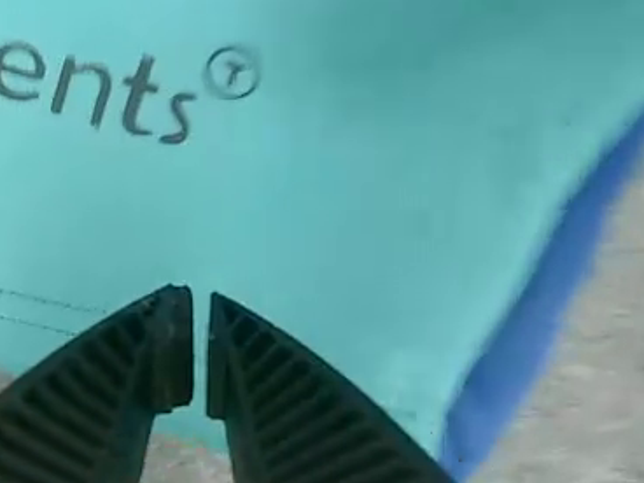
Q: Give me the range from the camera to the blue shirt at (567, 289).
a. 9.6 inches b. 18.7 inches c. 36.2 inches
A: a.
Q: Give me the range from the camera to the spot at (331, 343).
a. 4.0 inches b. 13.1 inches c. 23.6 inches d. 7.3 inches
A: d.
Q: Give me the range from the camera to the spot at (406, 242).
a. 3.4 inches b. 0.8 inches c. 1.6 inches d. 7.1 inches
A: d.
Q: Give me the range from the camera to the spot at (119, 135).
a. 14.2 inches b. 20.8 inches c. 9.6 inches d. 6.5 inches
A: d.
Q: Give me the range from the camera to the spot at (336, 55).
a. 6.6 inches b. 1.8 inches c. 3.4 inches d. 0.9 inches
A: a.
Q: Give me the range from the camera to the spot at (574, 347).
a. 6.3 inches b. 16.1 inches c. 3.9 inches d. 10.1 inches
A: d.
Q: From the camera, how far is the spot at (245, 76)?
a. 13.2 inches b. 3.3 inches c. 1.6 inches d. 6.6 inches
A: d.
Q: I'd like to know the distance between the blue shirt at (567, 289) and the spot at (245, 76).
a. 16.0 inches b. 9.0 inches c. 28.5 inches d. 5.0 inches
A: d.
